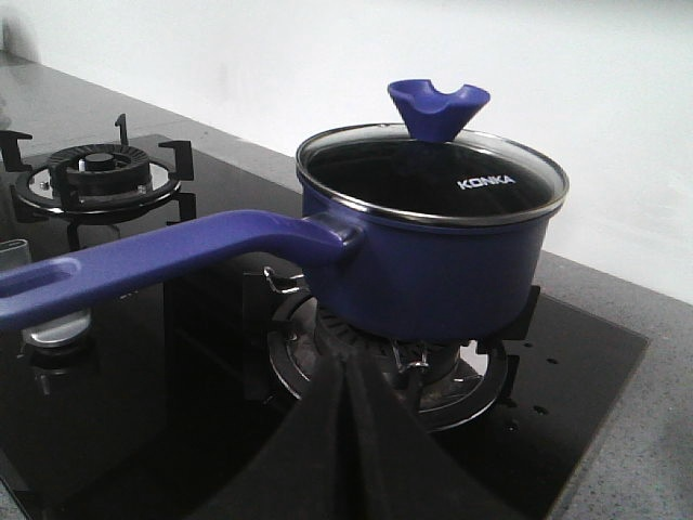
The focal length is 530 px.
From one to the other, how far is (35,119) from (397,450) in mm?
923

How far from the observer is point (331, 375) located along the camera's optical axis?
3.95 inches

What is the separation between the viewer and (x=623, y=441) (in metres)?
0.351

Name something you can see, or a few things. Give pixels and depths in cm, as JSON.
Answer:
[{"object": "pot", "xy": [433, 272], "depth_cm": 28.5}]

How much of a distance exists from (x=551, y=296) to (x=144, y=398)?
0.351 meters

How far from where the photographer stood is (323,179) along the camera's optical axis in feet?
0.992

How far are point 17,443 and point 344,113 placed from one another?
0.528m

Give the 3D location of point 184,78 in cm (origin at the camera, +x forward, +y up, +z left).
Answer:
(88.9, 28.3, 27.6)

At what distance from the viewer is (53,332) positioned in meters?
0.384

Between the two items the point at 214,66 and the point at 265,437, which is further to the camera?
the point at 214,66

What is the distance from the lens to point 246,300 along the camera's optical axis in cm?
40.0

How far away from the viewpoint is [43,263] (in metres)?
0.200

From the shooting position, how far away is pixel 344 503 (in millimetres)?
93

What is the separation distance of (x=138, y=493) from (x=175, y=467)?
2.3 centimetres

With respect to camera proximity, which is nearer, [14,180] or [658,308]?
[658,308]

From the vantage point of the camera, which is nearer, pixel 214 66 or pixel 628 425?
pixel 628 425

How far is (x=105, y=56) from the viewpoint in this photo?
3.311ft

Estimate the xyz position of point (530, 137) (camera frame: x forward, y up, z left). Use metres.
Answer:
(0.568, 0.119, -0.192)
